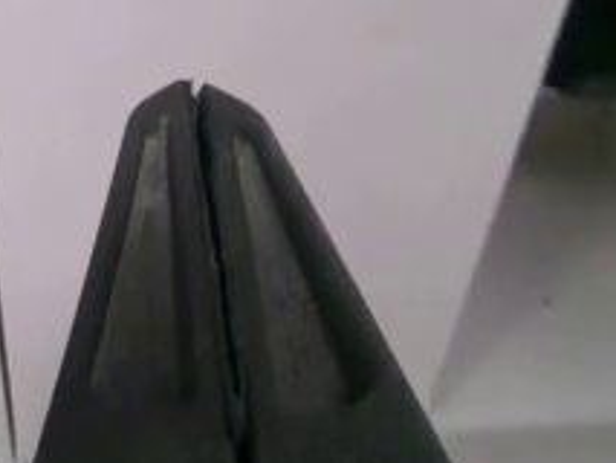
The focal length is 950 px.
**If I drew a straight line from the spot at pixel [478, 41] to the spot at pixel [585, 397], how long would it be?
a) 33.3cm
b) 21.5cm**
a) 33.3cm

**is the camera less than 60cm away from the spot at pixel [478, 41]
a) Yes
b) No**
a) Yes

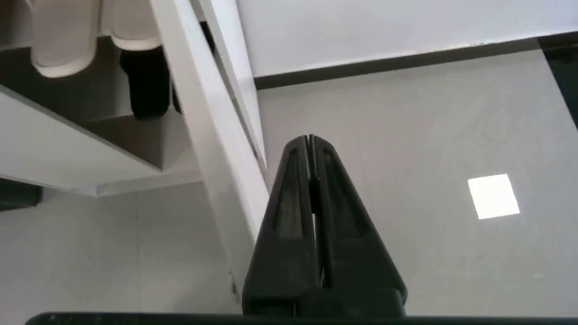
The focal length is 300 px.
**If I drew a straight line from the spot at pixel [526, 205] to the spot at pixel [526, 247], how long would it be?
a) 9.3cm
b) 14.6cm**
b) 14.6cm

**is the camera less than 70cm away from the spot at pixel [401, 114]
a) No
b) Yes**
a) No

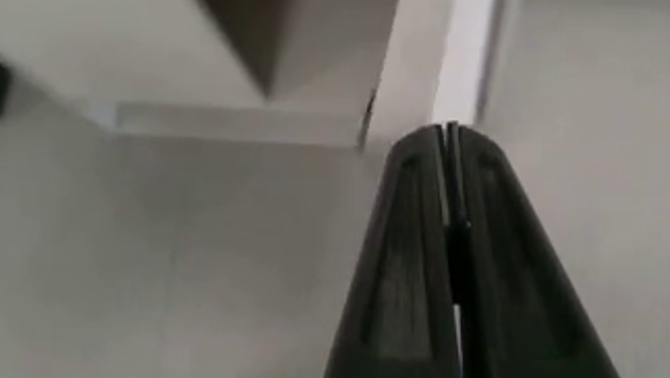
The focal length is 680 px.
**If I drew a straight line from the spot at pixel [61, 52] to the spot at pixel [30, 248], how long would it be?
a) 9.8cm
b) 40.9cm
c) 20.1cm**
b) 40.9cm

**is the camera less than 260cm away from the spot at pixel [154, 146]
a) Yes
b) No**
a) Yes

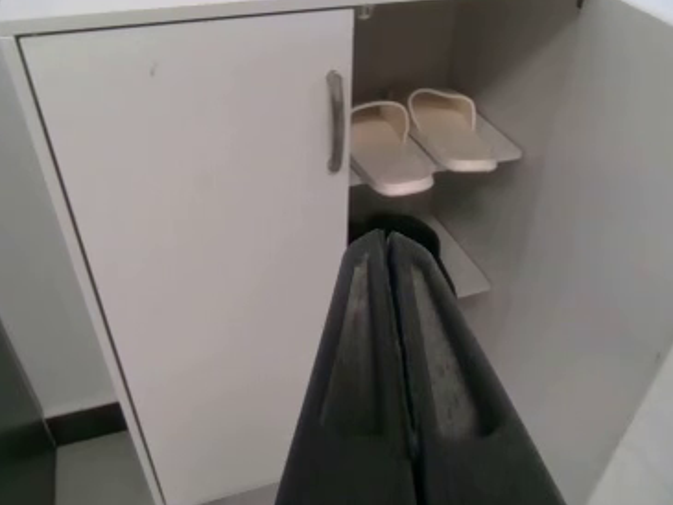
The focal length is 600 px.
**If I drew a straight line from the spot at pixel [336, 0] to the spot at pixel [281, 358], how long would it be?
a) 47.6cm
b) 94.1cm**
a) 47.6cm

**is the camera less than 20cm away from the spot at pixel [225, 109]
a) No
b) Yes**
a) No

